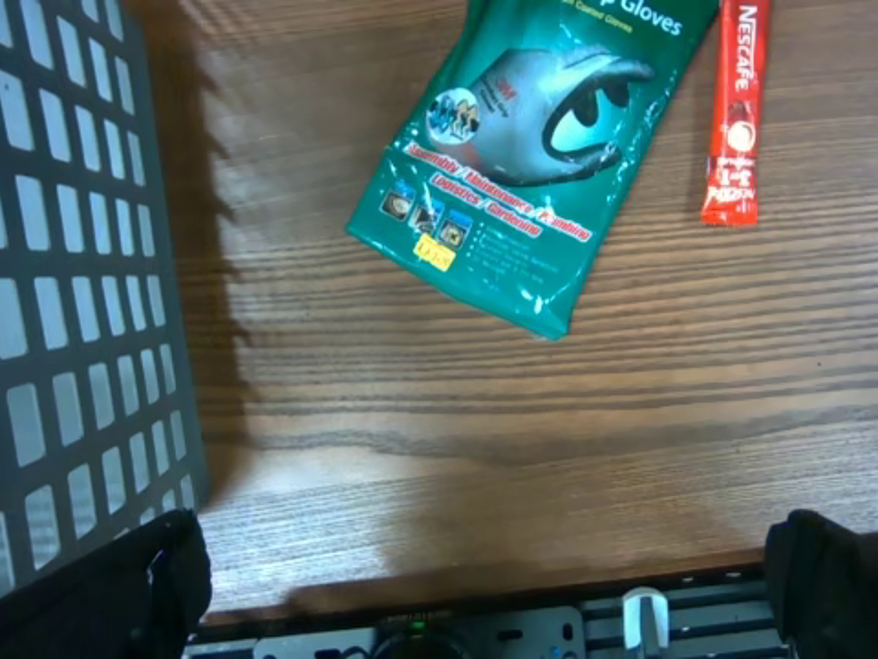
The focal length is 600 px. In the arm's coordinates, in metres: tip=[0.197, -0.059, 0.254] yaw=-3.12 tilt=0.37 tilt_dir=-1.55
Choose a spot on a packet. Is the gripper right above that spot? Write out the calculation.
Packet: at (522, 165)
Where the gripper would land: (493, 348)
Offset right in the image: about 0.015 m
Offset up in the image: about 0.106 m
Image right, in the arm's axes = (cos(yaw), sin(yaw)) = (cos(-3.12), sin(-3.12)) = (-1.000, -0.022)
Image up, in the arm's axes = (-sin(yaw), cos(yaw)) = (0.022, -1.000)
Move = offset right * image right + offset up * image up = 0.015 * (-1.000, -0.022) + 0.106 * (0.022, -1.000) = (-0.013, -0.106) m
New position = tip + move = (0.197, -0.059) + (-0.013, -0.106) = (0.184, -0.165) m
Length of the move = sqrt((-0.013)^2 + (-0.106)^2) = 0.107 m
Lined up (within 0.02 m)? 0.107 >= 0.02, so no
